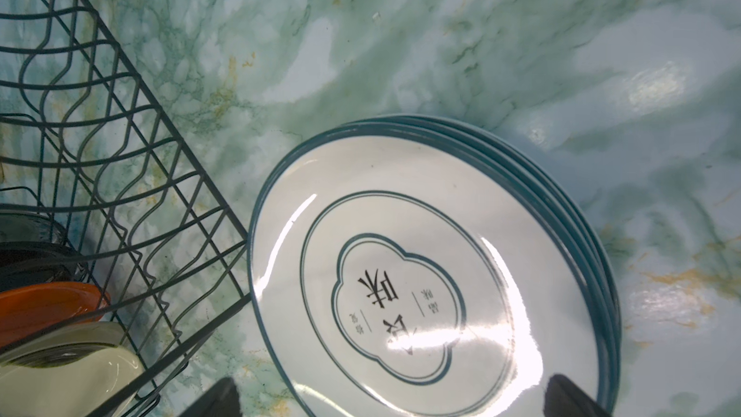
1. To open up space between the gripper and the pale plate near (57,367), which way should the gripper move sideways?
Right.
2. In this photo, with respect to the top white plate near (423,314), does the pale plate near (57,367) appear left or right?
Left.
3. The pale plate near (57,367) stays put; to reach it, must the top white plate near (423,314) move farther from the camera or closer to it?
Farther.
